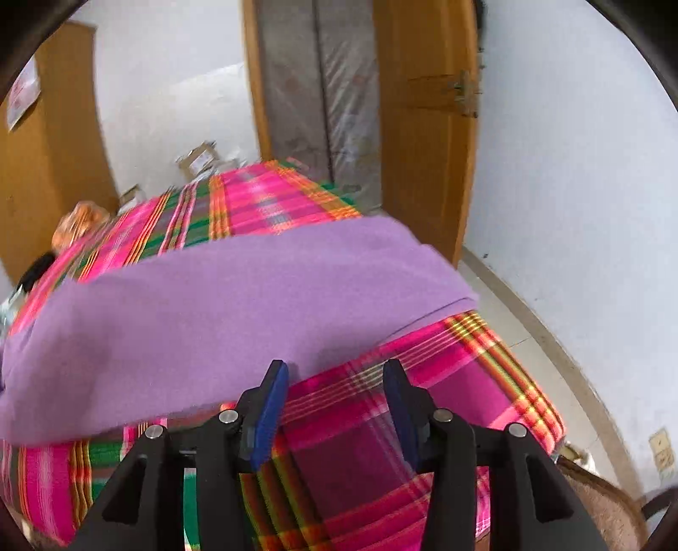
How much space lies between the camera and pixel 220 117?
1061 mm

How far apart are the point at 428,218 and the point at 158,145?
5.141 ft

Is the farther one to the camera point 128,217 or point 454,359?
point 128,217

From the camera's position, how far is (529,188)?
769 mm

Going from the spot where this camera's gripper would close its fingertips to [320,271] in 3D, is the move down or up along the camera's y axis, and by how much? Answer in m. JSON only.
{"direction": "up", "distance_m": 0.055}

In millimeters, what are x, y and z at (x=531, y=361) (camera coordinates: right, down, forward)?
(799, 262, 823)

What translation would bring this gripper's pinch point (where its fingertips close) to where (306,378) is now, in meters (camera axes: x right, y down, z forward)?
(-0.018, 0.007, 0.007)

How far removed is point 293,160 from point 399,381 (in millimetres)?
639

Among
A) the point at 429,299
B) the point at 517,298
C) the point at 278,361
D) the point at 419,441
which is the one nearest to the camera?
the point at 419,441

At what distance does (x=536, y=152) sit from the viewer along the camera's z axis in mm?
648

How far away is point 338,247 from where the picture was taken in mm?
210

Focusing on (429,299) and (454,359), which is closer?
(454,359)

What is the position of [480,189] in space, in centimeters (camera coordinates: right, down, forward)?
(73.2, -55.3, 109.7)

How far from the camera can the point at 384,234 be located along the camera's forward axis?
0.751 ft

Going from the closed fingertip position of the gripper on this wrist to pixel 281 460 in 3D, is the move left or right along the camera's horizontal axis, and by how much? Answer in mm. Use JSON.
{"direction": "left", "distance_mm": 27}

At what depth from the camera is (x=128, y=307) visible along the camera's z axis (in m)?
0.161

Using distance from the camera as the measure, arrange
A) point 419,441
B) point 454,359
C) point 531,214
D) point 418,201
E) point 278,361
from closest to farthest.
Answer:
point 419,441 < point 278,361 < point 454,359 < point 531,214 < point 418,201

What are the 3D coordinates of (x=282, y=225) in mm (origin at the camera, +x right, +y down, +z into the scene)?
(-63, -84, 291)

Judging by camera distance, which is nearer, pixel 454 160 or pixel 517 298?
pixel 454 160

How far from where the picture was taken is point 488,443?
6.2cm

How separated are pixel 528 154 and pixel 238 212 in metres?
1.052

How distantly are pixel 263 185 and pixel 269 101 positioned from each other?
1.338m

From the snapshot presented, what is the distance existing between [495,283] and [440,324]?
1.234 meters

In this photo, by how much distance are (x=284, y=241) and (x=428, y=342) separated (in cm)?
14.4

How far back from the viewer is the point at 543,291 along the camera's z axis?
0.839 m

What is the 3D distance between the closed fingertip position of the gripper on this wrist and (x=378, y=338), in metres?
0.034

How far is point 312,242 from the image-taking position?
0.711 ft
